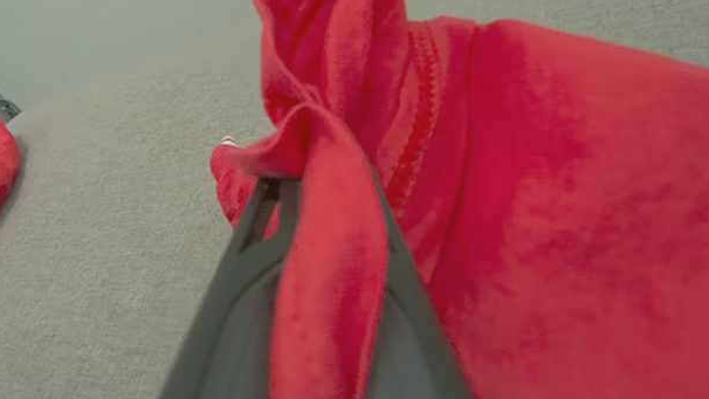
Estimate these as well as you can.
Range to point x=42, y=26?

91.7 cm.

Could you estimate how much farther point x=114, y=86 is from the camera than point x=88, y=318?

20.6 cm.

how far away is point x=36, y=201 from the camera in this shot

38.4 cm.

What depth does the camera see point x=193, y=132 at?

34.7 cm.

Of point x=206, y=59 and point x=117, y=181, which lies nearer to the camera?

Point x=117, y=181.

